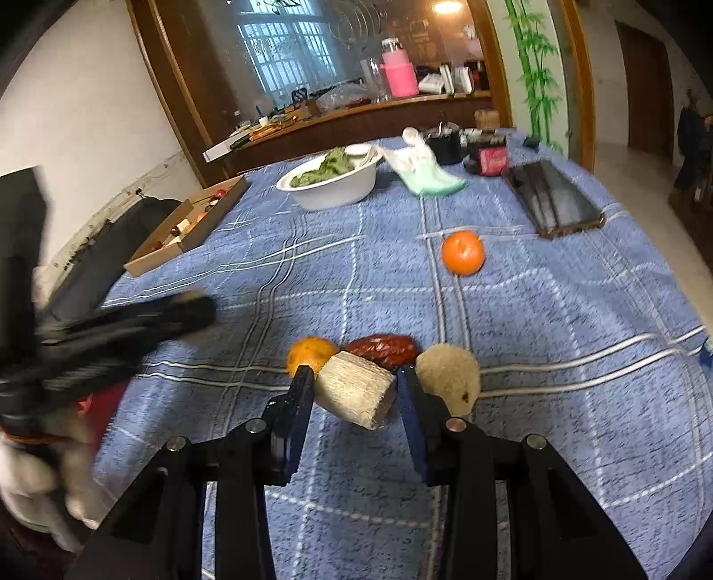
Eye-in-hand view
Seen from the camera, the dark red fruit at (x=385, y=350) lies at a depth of 15 cm.
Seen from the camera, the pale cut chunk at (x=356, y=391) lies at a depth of 11 cm.
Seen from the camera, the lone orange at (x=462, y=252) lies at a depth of 19 cm.
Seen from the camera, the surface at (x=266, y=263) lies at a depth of 30 cm.
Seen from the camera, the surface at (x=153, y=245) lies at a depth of 51 cm.
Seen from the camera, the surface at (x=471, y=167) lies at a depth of 32 cm.
